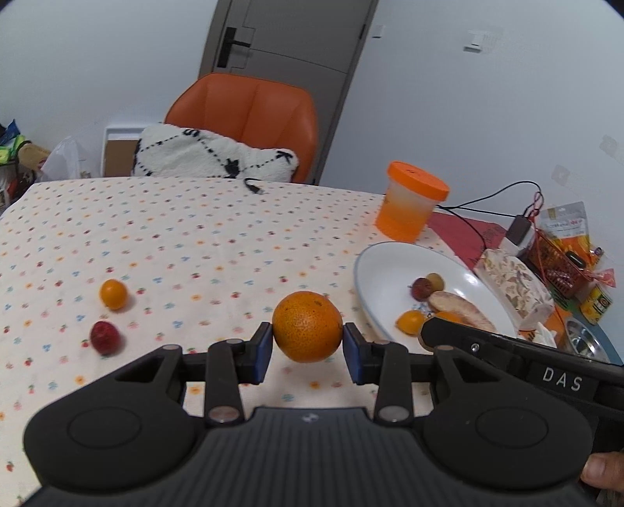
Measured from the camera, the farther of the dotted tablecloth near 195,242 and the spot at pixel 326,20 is the spot at pixel 326,20.
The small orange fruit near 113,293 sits 196 mm from the camera.
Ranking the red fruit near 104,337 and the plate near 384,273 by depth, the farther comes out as the plate.
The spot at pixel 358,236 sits 415 mm from the camera.
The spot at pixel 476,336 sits 130 mm from the camera.
